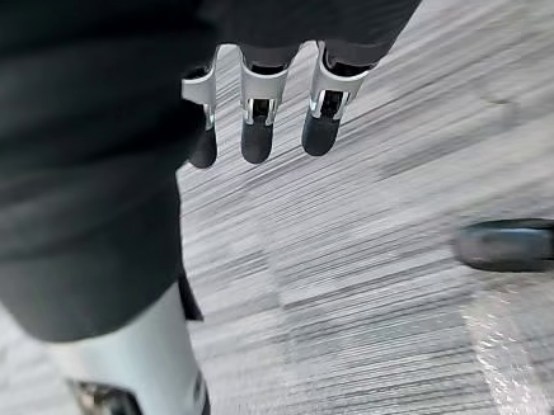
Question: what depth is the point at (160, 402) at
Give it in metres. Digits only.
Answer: 0.093

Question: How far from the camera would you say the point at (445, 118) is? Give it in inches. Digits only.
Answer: 22.4

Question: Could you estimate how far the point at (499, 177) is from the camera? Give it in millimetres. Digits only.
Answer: 549

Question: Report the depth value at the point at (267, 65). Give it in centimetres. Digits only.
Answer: 14.5

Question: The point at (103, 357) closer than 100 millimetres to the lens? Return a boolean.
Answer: True

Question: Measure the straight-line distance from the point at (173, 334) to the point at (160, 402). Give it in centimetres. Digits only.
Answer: 1.9

